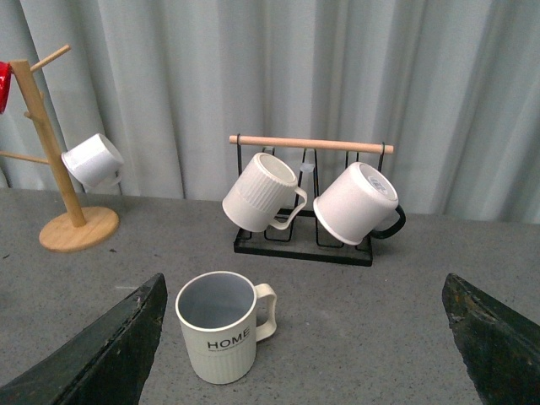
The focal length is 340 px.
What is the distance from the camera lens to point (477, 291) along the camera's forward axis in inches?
3.44

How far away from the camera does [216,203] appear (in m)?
0.701

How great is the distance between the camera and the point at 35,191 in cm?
74.9

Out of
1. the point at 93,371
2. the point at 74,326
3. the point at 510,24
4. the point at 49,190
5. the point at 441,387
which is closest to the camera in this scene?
the point at 93,371

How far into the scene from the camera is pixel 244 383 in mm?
371

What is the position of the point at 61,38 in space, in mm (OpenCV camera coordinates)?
(-353, -283, 560)

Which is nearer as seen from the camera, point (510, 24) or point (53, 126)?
point (510, 24)

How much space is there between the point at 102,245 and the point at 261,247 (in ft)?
0.915

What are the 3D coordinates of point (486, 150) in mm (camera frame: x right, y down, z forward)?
(402, -104, 621)

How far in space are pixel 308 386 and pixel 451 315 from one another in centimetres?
31.7

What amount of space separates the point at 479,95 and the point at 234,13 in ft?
1.440

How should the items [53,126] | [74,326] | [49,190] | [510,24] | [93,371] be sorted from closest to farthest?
[93,371] → [74,326] → [510,24] → [53,126] → [49,190]

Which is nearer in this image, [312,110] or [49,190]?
[312,110]

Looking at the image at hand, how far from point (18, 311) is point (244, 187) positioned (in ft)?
1.155

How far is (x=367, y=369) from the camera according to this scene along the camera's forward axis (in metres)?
0.379

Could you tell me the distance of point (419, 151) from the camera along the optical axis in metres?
0.634

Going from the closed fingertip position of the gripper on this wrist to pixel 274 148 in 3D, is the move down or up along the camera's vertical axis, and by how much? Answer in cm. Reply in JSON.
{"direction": "up", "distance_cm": 12.1}

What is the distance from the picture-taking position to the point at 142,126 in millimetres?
630

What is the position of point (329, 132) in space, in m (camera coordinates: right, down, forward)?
(0.114, -0.142, 0.649)

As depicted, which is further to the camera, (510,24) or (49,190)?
(49,190)

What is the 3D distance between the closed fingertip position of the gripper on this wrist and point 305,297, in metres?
0.394

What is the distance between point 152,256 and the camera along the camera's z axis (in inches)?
21.88

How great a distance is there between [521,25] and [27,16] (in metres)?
0.784

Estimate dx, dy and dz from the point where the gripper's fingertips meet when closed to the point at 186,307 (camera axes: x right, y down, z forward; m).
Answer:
(-0.099, 0.088, 0.267)

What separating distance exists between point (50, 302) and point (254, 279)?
290mm

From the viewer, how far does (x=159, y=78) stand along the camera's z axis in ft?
1.920

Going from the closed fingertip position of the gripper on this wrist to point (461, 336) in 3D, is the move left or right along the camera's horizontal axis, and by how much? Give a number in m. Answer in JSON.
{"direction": "right", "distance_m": 0.044}
